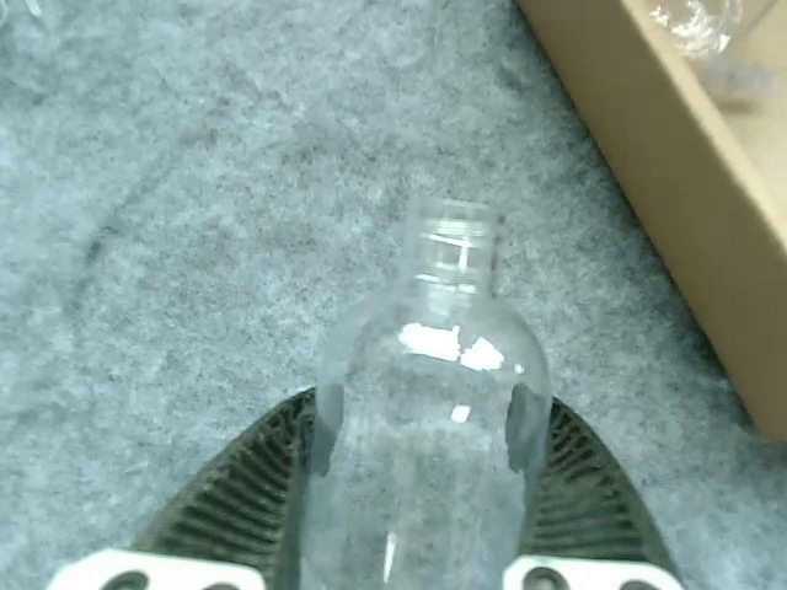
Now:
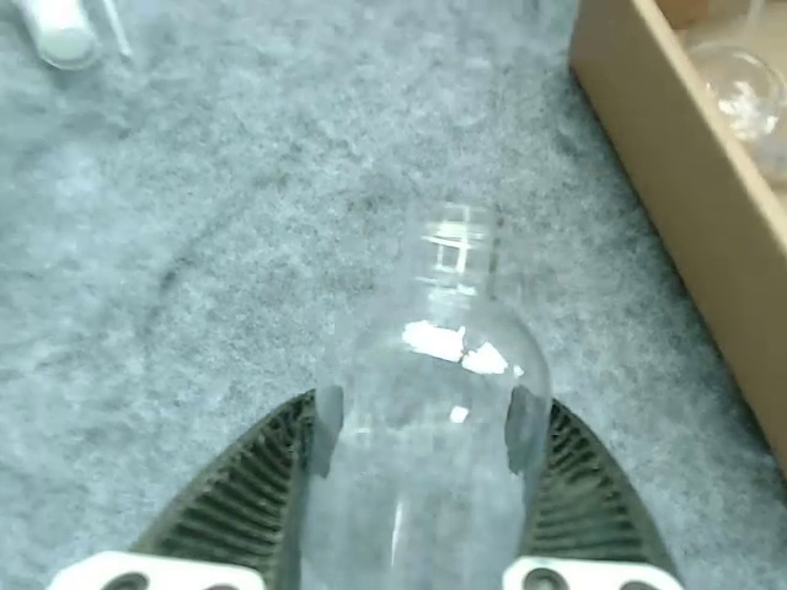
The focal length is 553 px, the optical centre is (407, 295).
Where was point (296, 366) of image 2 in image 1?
[236, 330]
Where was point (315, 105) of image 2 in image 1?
[240, 54]
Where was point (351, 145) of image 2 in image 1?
[282, 95]
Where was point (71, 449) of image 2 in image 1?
[4, 433]
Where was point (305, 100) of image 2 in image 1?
[231, 49]
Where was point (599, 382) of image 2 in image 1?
[551, 321]
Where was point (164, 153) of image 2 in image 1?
[81, 116]
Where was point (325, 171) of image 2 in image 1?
[254, 124]
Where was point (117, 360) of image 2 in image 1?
[43, 338]
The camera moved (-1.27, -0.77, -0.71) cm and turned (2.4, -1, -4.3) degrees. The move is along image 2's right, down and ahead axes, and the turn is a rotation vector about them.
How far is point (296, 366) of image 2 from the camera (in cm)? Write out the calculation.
In image 1: (236, 330)
Lens distortion: small
Corrected for the turn = (236, 330) rotated by (-2.4, 1, 4.3) degrees = (243, 341)
Parallax in x = 243 - 296 = -53 px
Pixels from centre = 243 - 407 = -164 px
Depth = (focal length × move right - pixels from centre × move ahead) / parallax = (553 × (-1.27) - (-164) × (-0.71)) / (-53) = (-702.31 - 116.44) / (-53) = -818.75 / (-53) = 15.4 cm
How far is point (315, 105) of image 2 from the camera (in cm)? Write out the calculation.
In image 1: (240, 54)
Lens distortion: small
Corrected for the turn = (240, 54) rotated by (-2.4, 1, 4.3) degrees = (271, 71)
Parallax in x = 271 - 315 = -44 px
Pixels from centre = 271 - 407 = -136 px
Depth = (focal length × move right - pixels from centre × move ahead) / parallax = (553 × (-1.27) - (-136) × (-0.71)) / (-44) = (-702.31 - 96.56) / (-44) = -798.87 / (-44) = 18.2 cm
